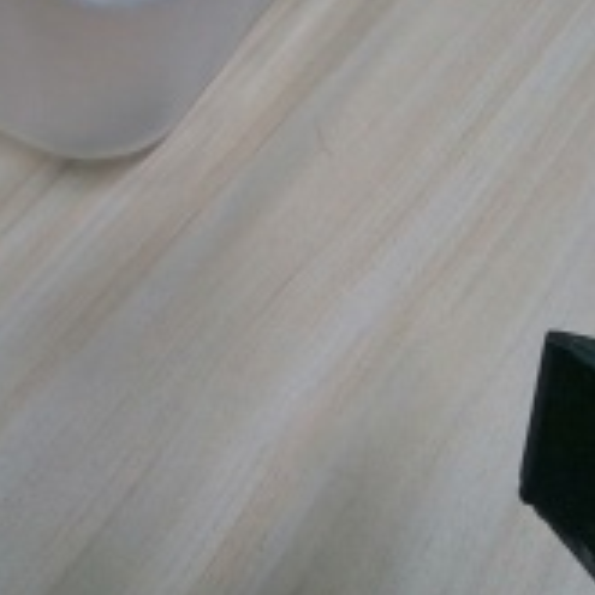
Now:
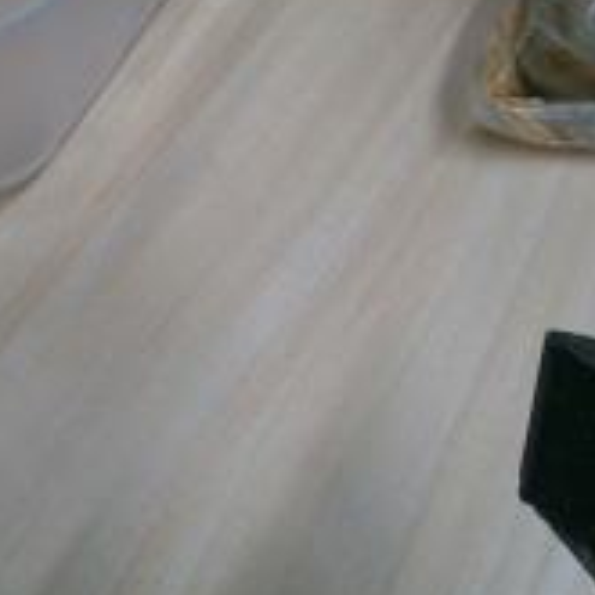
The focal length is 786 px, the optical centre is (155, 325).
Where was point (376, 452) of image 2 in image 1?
[480, 429]
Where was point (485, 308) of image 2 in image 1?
[590, 300]
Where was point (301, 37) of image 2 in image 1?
[413, 30]
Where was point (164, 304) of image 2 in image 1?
[275, 275]
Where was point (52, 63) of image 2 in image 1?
[191, 34]
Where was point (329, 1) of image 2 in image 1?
out of view
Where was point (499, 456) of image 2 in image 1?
out of view
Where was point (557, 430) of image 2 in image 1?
on the gripper
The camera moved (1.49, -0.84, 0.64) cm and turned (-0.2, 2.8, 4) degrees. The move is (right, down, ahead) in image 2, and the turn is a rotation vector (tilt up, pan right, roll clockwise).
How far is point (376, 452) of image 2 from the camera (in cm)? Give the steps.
Match in image 1: (480, 429)
Lens distortion: small
Corrected for the turn = (480, 429) rotated by (0.2, -2.8, -4) degrees = (442, 403)
Parallax in x = 442 - 376 = 66 px
Pixels from centre = 442 - 155 = 287 px
Depth = (focal length × move right - pixels from centre × move ahead) / parallax = (786 × 1.49 - 287 × 0.64) / 66 = (1171.14 - 183.68) / 66 = 987.46 / 66 = 15.0 cm
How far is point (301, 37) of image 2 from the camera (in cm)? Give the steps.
Match in image 1: (413, 30)
Lens distortion: small
Corrected for the turn = (413, 30) rotated by (0.2, -2.8, -4) degrees = (351, 15)
Parallax in x = 351 - 301 = 50 px
Pixels from centre = 351 - 155 = 196 px
Depth = (focal length × move right - pixels from centre × move ahead) / parallax = (786 × 1.49 - 196 × 0.64) / 50 = (1171.14 - 125.44) / 50 = 1045.7 / 50 = 20.9 cm
